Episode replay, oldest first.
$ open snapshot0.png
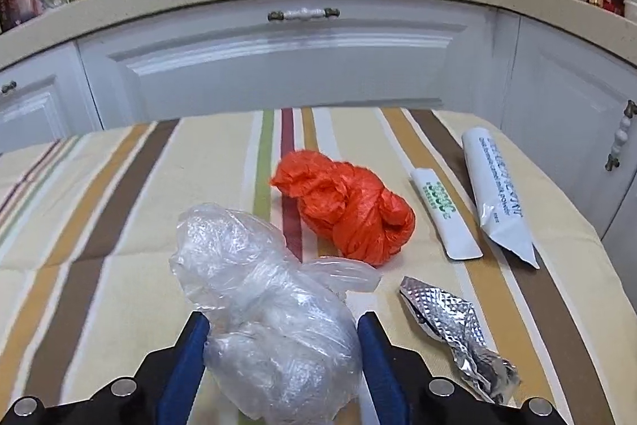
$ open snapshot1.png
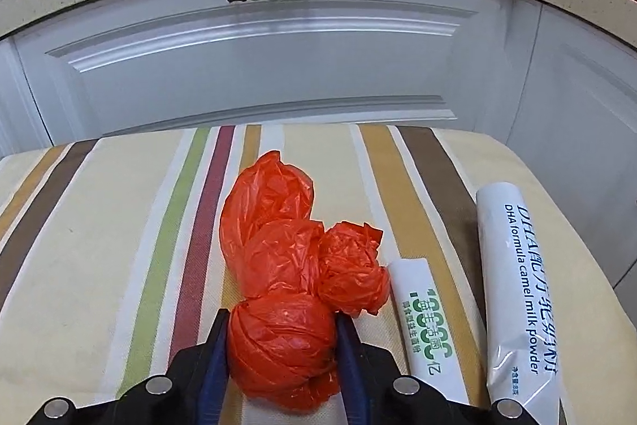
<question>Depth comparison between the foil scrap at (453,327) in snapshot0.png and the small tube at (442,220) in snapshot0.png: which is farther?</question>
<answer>I'd go with the small tube.</answer>
